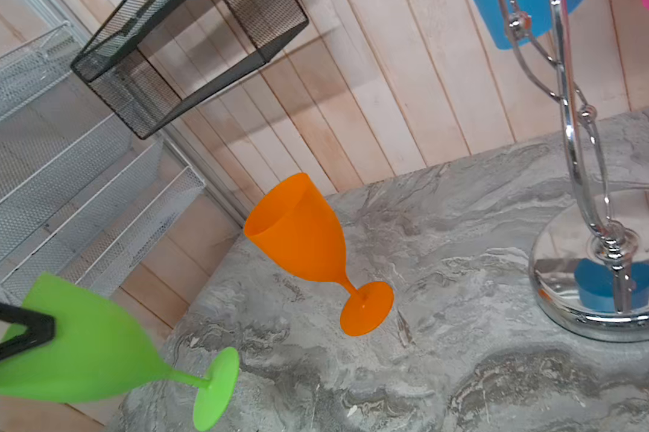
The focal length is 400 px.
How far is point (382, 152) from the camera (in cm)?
68.7
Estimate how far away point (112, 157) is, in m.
0.687
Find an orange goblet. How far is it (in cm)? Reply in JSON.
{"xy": [293, 228], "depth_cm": 37.7}
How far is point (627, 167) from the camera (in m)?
0.420
